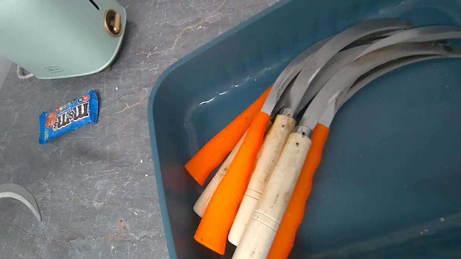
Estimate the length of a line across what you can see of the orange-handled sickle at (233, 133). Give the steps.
Actual size ≈ 11.5 cm
Opposite edges: (192, 176), (263, 103)
Size in pixels = √((263 − 192)² + (176 − 103)²) = 102 px
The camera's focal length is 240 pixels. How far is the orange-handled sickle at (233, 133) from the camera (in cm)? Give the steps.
Distance from the camera = focal length × actual size / size in pixels = 240 × 11.5 / 102 = 27.1 cm
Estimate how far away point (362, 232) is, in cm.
22.3
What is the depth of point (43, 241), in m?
0.384
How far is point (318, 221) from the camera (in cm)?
24.0
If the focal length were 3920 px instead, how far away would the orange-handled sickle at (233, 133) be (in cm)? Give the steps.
Distance from the camera = focal length × actual size / size in pixels = 3920 × 11.5 / 102 = 442.0 cm
